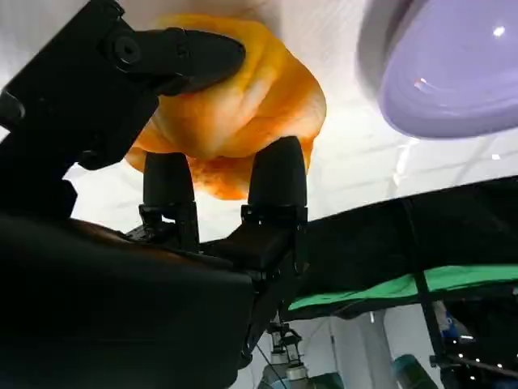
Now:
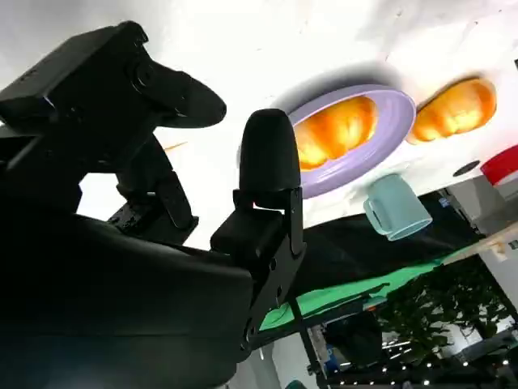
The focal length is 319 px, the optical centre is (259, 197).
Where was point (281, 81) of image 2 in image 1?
out of view
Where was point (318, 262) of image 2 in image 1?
[460, 233]
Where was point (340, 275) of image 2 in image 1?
[491, 252]
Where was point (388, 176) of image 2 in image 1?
out of view
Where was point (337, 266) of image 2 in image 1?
[489, 240]
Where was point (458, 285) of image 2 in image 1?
out of view
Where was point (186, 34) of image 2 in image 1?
out of view
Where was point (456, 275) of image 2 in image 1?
out of view
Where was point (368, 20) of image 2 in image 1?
out of view
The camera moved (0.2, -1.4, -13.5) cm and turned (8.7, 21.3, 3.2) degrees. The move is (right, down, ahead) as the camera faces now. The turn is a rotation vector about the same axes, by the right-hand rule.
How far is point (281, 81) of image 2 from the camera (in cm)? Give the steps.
In image 1: out of view, so can't triangulate
Depth ≈ 26.3 cm
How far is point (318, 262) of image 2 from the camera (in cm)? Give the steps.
In image 1: (460, 233)
Lens distortion: small
Corrected for the turn = (460, 233) rotated by (-8.7, -21.3, -3.2) degrees = (326, 268)
Disparity in x = 326 − 318 = 8 px, too small to triangulate
Depth ≈ 103.5 cm
